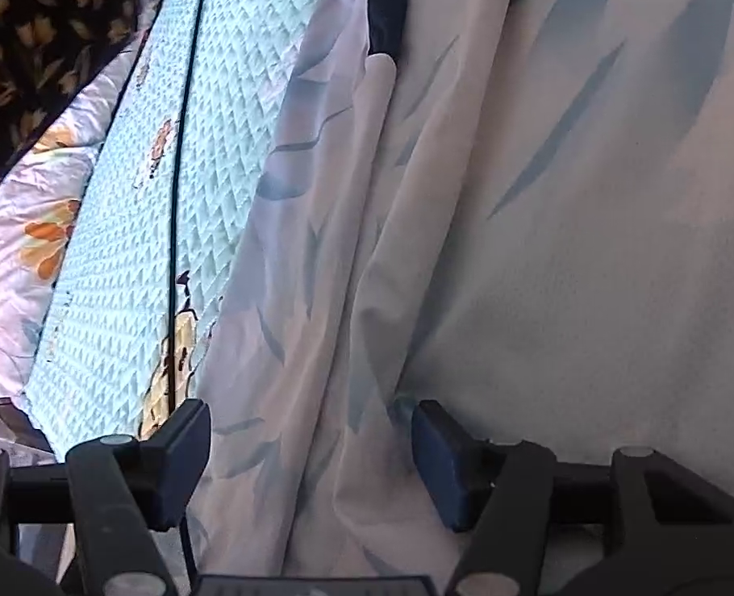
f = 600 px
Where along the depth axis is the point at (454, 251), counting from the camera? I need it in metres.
0.17 m
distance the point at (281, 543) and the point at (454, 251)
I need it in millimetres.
105 mm
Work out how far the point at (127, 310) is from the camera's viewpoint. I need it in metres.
0.46 m
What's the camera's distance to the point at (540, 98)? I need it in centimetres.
15 cm
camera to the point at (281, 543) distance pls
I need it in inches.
7 in
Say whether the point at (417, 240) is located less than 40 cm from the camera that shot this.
Yep
